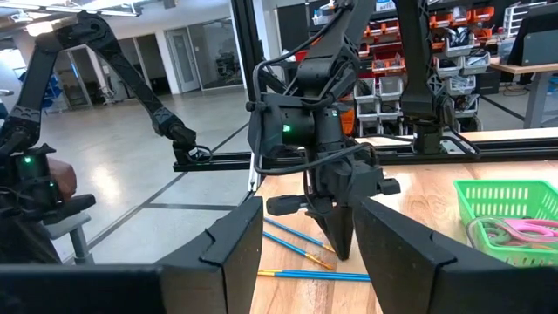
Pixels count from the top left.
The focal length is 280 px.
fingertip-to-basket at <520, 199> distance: 439 mm
